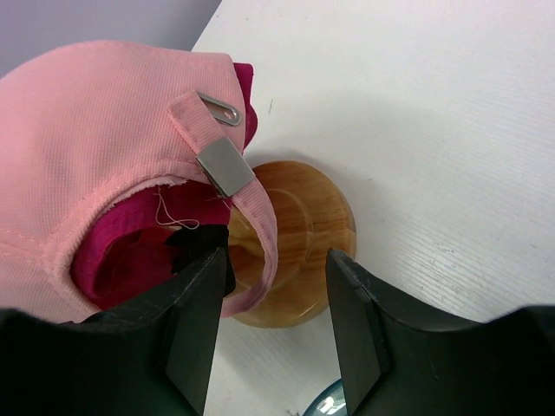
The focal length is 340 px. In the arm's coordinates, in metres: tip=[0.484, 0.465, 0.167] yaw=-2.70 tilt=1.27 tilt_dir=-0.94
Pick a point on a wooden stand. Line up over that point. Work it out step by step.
Wooden stand: pixel (313, 211)
Spot straight below the gripper: (269, 249)
Gap right in the picture ≈ -0.035 m (measured in the arm's xy plane; from this camera angle, the point appears right of the landing spot)
Gap up in the picture ≈ 0.063 m
Picture right, in the arm's axes = (cos(yaw), sin(yaw)) = (cos(-2.70), sin(-2.70)) = (-0.904, -0.427)
Picture up, in the arm's axes = (-sin(yaw), cos(yaw)) = (0.427, -0.904)
Move = gap right × picture right + gap up × picture up = -0.035 × (-0.904, -0.427) + 0.063 × (0.427, -0.904) = (0.059, -0.042) m
Target = tip + move = (0.484, 0.465) + (0.059, -0.042) = (0.543, 0.423) m
Distance to move = √(0.059² + (-0.042)²) = 0.072 m
Lined up to begin with (within 0.02 m)? 0.072 ≥ 0.02, so no
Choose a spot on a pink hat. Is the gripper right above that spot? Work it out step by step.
Pink hat: pixel (114, 138)
Spot straight below the gripper: (269, 249)
Gap right in the picture ≈ -0.025 m
Gap up in the picture ≈ 0.029 m
Picture right, in the arm's axes = (cos(yaw), sin(yaw)) = (cos(-2.70), sin(-2.70)) = (-0.904, -0.427)
Picture up, in the arm's axes = (-sin(yaw), cos(yaw)) = (0.427, -0.904)
Move = gap right × picture right + gap up × picture up = -0.025 × (-0.904, -0.427) + 0.029 × (0.427, -0.904) = (0.035, -0.016) m
Target = tip + move = (0.484, 0.465) + (0.035, -0.016) = (0.519, 0.449) m
Distance to move = √(0.035² + (-0.016)²) = 0.038 m
Lined up (within 0.02 m)? 0.038 ≥ 0.02, so no
